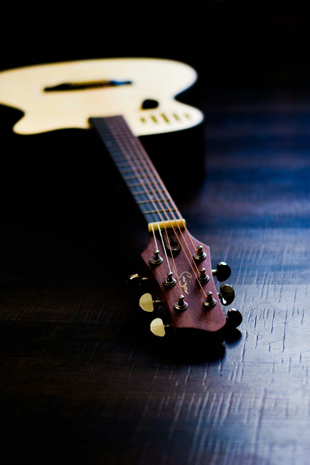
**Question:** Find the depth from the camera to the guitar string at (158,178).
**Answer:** 37.8 inches

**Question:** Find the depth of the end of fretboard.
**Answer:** 33.8 inches

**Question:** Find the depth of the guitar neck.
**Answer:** 38.4 inches

